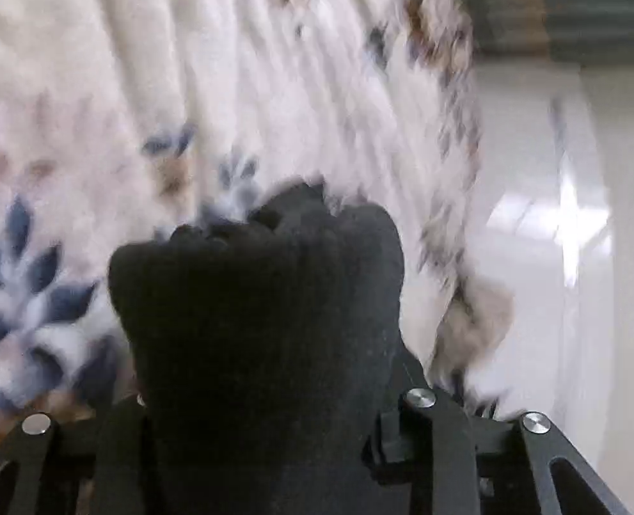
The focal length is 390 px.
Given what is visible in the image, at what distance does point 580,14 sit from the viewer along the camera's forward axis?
105.5 centimetres

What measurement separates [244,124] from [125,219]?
4.50 inches

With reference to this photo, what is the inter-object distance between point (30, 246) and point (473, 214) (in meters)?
1.19

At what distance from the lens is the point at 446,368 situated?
30.81 inches

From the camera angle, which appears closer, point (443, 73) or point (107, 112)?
point (107, 112)

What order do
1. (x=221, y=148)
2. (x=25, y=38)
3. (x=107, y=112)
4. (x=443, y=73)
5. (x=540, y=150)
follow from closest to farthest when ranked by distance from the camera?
(x=25, y=38) → (x=107, y=112) → (x=221, y=148) → (x=443, y=73) → (x=540, y=150)

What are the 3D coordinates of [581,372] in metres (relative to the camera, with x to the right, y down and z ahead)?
(0.742, 0.335, 0.880)

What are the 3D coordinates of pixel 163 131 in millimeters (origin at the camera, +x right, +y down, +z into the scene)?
(-80, -65, 186)

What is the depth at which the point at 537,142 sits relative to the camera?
1.18 m

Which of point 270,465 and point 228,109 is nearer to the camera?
point 270,465

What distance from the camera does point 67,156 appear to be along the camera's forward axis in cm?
13.7

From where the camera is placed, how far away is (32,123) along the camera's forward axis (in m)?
0.12

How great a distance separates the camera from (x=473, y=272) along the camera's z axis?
1067 mm

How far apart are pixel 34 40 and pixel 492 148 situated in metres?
1.34

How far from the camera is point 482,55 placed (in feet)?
4.54

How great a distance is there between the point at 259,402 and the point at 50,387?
0.401 feet

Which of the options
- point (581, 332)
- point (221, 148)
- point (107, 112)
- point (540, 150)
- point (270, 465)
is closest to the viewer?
point (270, 465)

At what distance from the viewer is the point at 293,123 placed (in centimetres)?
29.9

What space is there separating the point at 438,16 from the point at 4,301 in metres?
0.92

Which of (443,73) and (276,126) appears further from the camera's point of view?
(443,73)

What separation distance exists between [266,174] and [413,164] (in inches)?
13.98

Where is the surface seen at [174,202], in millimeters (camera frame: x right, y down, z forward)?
(-76, -29, 199)

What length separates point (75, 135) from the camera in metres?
0.14
